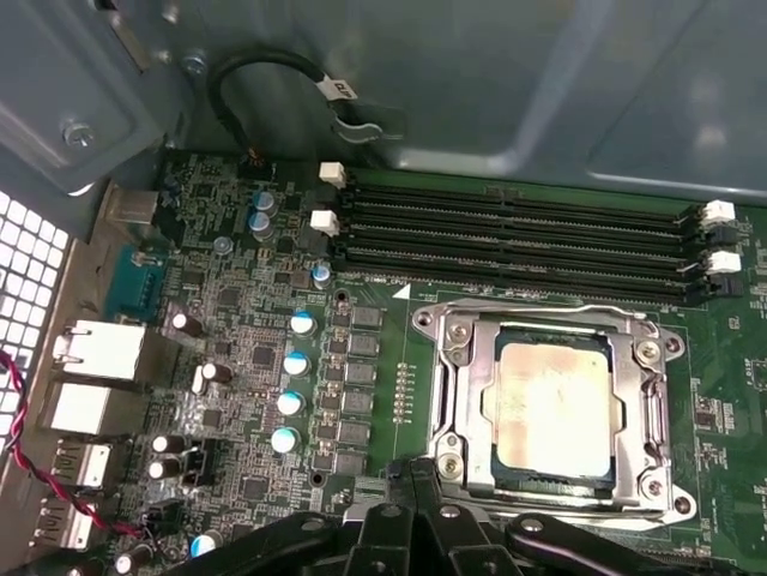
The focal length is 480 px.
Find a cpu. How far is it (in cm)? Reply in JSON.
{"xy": [554, 402], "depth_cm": 16.4}
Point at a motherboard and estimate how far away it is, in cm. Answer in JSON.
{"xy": [252, 361], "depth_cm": 17.6}
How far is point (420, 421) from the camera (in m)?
0.170
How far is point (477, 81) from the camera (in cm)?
15.2
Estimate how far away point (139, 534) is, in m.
0.143
